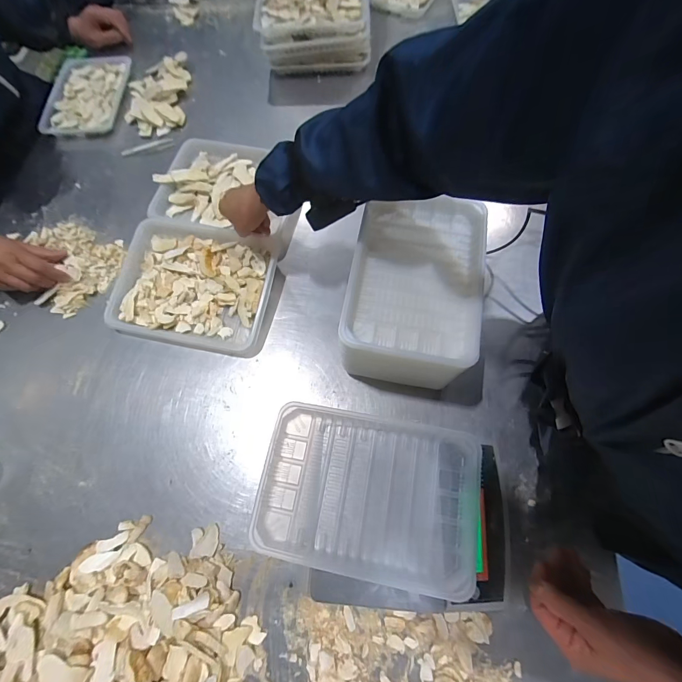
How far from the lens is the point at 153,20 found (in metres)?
0.84

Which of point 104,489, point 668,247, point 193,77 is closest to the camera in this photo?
point 668,247

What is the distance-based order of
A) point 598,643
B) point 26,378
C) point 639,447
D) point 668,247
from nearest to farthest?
point 668,247 < point 639,447 < point 598,643 < point 26,378

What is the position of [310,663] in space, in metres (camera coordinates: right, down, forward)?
(-0.036, 0.384, 0.402)

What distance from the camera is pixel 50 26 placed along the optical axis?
2.531 ft

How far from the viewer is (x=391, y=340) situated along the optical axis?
41.3cm

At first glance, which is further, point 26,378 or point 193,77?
point 193,77

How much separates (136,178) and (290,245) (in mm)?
356

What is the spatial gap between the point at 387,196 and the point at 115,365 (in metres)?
0.49

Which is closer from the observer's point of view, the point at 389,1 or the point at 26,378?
the point at 26,378

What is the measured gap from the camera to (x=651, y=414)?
0.672 ft

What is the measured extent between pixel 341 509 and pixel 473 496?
0.484 feet

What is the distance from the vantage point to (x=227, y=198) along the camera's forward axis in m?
0.51

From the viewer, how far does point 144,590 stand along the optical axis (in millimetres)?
421

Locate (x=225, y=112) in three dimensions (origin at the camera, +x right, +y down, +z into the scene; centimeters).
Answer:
(-26.0, -51.3, 75.8)

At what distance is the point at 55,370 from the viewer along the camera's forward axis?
53.9 cm

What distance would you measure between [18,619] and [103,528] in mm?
118

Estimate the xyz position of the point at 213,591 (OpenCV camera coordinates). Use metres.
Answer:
(-0.158, 0.312, 0.421)

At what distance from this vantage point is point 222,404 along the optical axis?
0.52m

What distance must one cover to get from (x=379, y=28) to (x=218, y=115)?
17.75 inches

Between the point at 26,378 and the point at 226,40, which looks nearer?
the point at 26,378

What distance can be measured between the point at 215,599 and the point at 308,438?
0.763 feet

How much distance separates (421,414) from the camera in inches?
19.76
